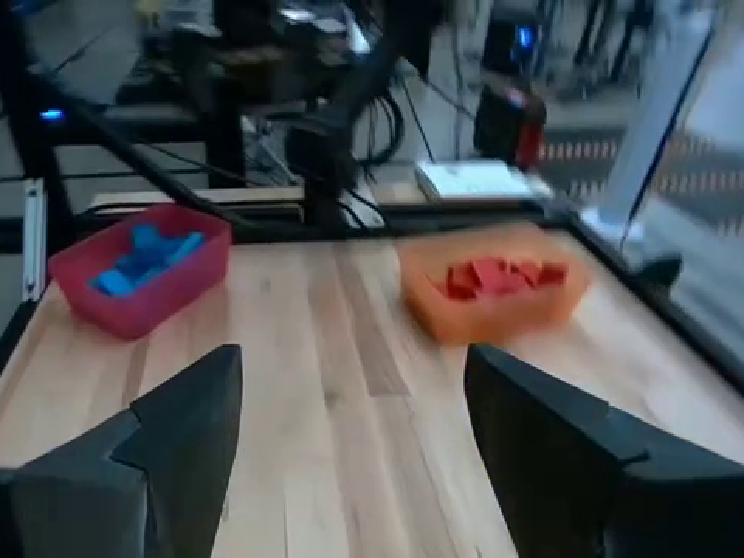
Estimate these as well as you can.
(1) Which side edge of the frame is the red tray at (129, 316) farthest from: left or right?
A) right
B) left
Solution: A
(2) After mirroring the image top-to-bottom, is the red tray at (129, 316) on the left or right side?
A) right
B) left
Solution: B
